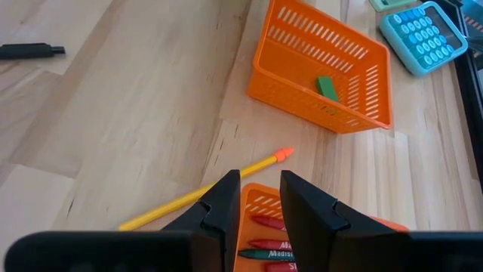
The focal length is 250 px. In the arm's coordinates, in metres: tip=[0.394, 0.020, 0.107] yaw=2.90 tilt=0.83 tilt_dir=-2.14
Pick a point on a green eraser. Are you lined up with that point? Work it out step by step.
Green eraser: pixel (325, 86)
Spot straight below the gripper: (207, 211)
Gap right in the picture ≈ 0.134 m
Gap up in the picture ≈ 0.150 m
Picture right, in the arm's axes = (cos(yaw), sin(yaw)) = (cos(2.90), sin(2.90)) = (-0.971, 0.239)
Picture up, in the arm's axes = (-sin(yaw), cos(yaw)) = (-0.239, -0.971)
Move = gap right × picture right + gap up × picture up = 0.134 × (-0.971, 0.239) + 0.150 × (-0.239, -0.971) = (-0.166, -0.114) m
New position = tip + move = (0.394, 0.020) + (-0.166, -0.114) = (0.228, -0.094) m
Length of the move = √((-0.166)² + (-0.114)²) = 0.201 m
Lined up (within 0.02 m)? 0.201 ≥ 0.02, so no
